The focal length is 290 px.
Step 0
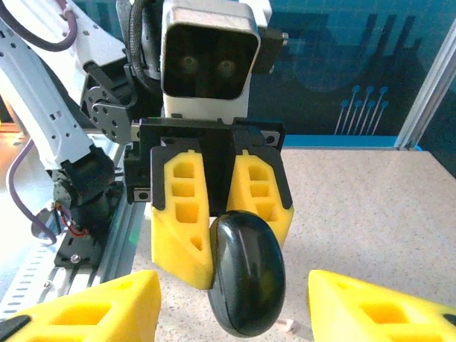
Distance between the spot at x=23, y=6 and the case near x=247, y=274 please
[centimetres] 32.3
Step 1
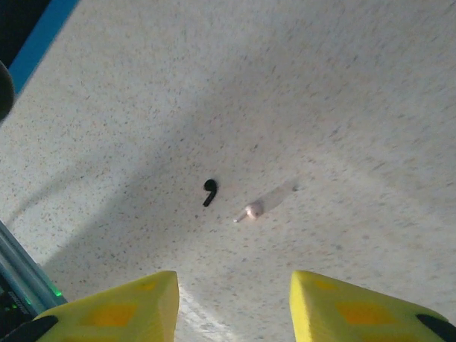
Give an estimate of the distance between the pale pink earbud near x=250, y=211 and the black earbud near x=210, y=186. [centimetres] 5.7
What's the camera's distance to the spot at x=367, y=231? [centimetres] 27.7
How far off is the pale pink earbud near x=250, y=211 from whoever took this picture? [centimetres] 30.7
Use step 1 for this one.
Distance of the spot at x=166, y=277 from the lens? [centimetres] 8.2
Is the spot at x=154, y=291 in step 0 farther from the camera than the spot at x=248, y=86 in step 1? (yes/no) no
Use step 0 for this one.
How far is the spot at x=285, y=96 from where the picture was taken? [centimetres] 74.8
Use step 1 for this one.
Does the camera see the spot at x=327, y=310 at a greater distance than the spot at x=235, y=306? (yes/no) no
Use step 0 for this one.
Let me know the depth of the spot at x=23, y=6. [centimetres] 27.4
